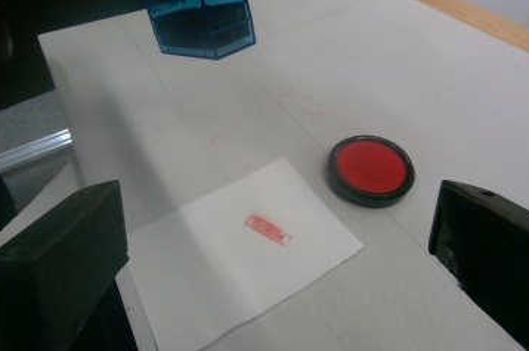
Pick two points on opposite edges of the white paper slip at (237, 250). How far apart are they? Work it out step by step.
Physical size ≈ 14.8 cm
Opposite edges: (144, 303), (322, 204)
Size in pixels = √((322 − 144)² + (303 − 204)²) = 204 px
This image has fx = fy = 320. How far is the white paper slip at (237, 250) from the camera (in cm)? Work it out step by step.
Distance from the camera = focal length × physical size / size in pixels = 320 × 14.8 / 204 = 23.2 cm
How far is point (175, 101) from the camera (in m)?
0.339
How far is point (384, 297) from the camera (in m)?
0.210
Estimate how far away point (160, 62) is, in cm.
38.2
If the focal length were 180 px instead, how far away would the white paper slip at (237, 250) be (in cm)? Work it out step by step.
Distance from the camera = focal length × physical size / size in pixels = 180 × 14.8 / 204 = 13.1 cm
